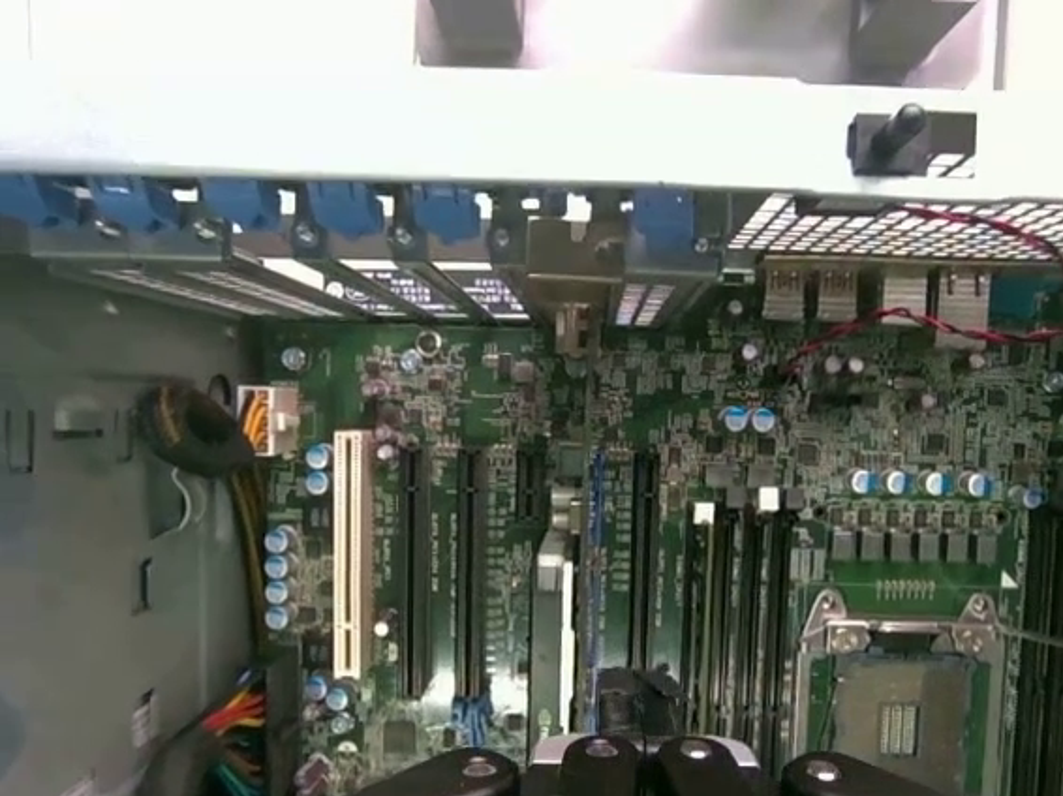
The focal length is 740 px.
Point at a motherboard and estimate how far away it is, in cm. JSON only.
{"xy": [774, 526], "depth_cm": 26.1}
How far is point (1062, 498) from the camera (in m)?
0.260
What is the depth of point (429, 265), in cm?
15.7
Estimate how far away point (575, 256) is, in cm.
15.1
